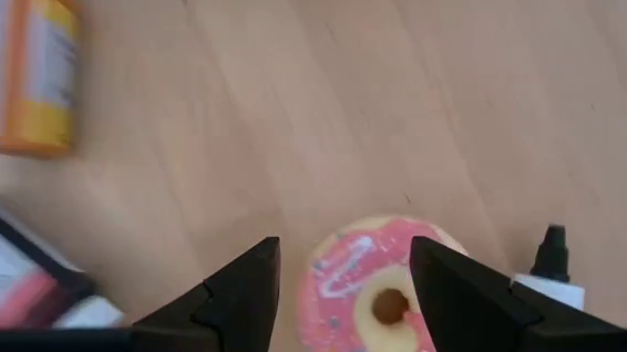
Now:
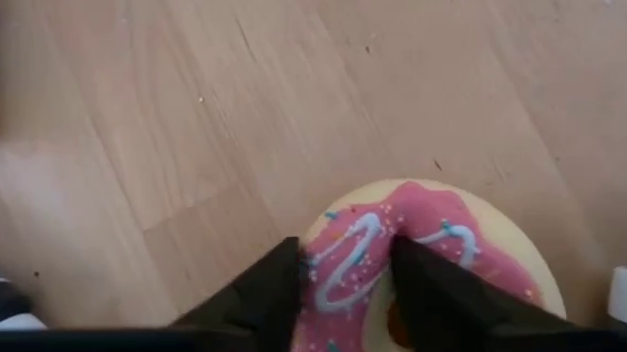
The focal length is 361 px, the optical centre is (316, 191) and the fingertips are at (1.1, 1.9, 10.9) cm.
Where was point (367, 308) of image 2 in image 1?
[357, 296]
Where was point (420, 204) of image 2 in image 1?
[405, 232]
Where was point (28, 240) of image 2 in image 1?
[95, 238]
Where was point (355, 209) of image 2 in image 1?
[356, 233]
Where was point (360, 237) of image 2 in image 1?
[356, 251]
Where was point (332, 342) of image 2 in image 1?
[335, 317]
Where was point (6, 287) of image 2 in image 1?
[82, 275]
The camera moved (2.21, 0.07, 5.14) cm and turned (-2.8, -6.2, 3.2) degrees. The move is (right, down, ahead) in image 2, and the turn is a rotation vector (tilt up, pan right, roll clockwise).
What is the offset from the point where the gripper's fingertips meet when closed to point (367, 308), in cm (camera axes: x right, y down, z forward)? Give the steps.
Same point in image 1: (357, 296)
Lens distortion: small
With the camera's turn undone = (357, 296) rotated by (2.8, 6.2, -3.2) degrees = (402, 275)
Shift in x = 402 − 367 = 35 px
Pixels from centre = 402 − 316 = 86 px
Depth = (focal length × move right − pixels from centre × move ahead) ÷ shift = (361 × 2.21 − 86 × 5.14) ÷ 35 = (797.81 − 442.04) ÷ 35 = 355.77 ÷ 35 = 10.2 cm
Right of the camera = (x − centre x) × depth ÷ focal length = (367 − 316) × 10.2 ÷ 361 = 1.4 cm
Down from the camera = (y − centre y) × depth ÷ focal length = (308 − 191) × 10.2 ÷ 361 = 3.3 cm
From the fingertips = (right, down, depth) − fingertips = (1.4, 3.3, 10.2) − (1.1, 1.9, 10.9) = (0.3, 1.4, -0.7) cm
Would the fingertips close on that exact spot? maybe
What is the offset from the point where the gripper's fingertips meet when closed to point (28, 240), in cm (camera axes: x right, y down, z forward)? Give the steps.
Same point in image 1: (95, 238)
Lens distortion: small
With the camera's turn undone = (95, 238) rotated by (2.8, 6.2, -3.2) degrees = (149, 228)
Shift in x = 149 − 28 = 121 px
Pixels from centre = 149 − 316 = -167 px
Depth = (focal length × move right − pixels from centre × move ahead) ÷ shift = (361 × 2.21 − (-167) × 5.14) ÷ 121 = (797.81 − (-858.38)) ÷ 121 = 1656.19 ÷ 121 = 13.7 cm
Right of the camera ≈ -11.1 cm
Down from the camera ≈ 1.9 cm
From the fingertips = (right, down, depth) − fingertips = (-11.1, 1.9, 13.7) − (1.1, 1.9, 10.9) = (-12.2, 0.0, 2.8) cm
Would the fingertips close on that exact spot? no
